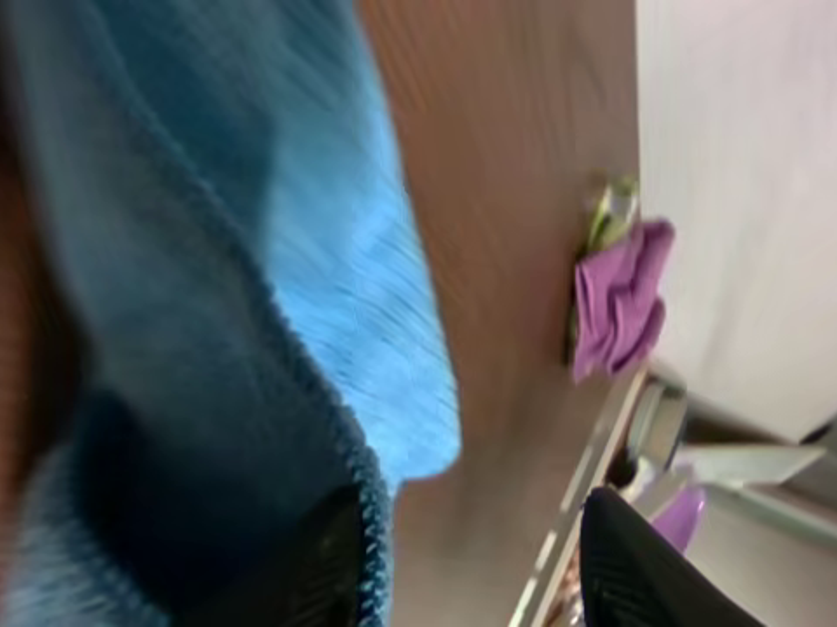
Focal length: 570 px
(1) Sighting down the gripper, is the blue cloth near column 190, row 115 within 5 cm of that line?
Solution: No
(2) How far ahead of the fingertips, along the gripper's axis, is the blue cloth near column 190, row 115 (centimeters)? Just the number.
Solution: 7.1
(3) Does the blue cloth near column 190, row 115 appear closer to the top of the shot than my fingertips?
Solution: Yes
